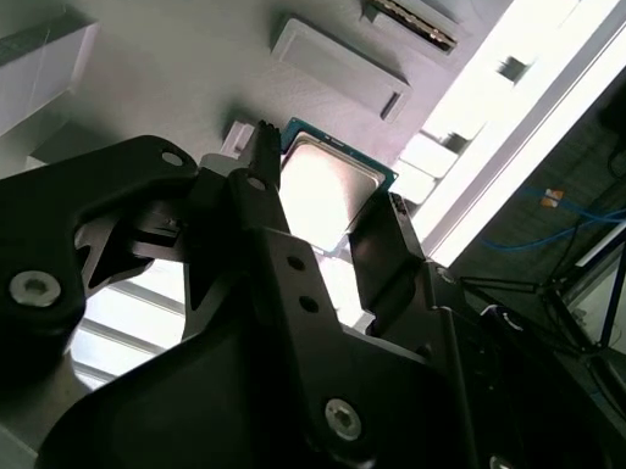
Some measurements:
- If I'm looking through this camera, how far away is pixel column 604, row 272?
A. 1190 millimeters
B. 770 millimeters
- A
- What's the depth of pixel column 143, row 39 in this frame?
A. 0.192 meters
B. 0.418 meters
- A
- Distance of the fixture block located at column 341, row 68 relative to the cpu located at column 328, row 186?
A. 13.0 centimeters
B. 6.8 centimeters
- B
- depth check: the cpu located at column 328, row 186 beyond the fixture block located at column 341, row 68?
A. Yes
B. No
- B
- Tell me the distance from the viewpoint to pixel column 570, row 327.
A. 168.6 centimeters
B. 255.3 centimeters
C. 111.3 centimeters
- C
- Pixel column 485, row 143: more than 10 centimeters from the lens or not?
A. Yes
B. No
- A
